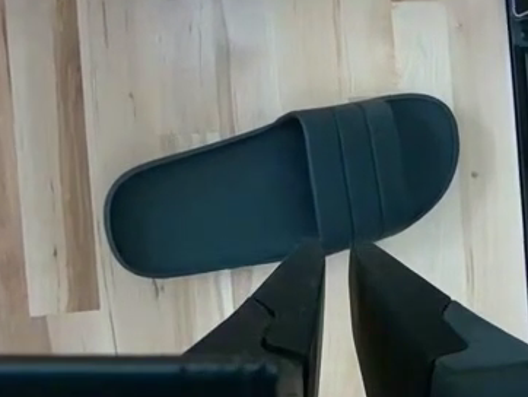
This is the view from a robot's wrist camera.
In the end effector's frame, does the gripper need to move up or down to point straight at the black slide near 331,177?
Down.

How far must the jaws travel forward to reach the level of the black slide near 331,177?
6.7 in.

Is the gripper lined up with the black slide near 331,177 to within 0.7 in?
Nope

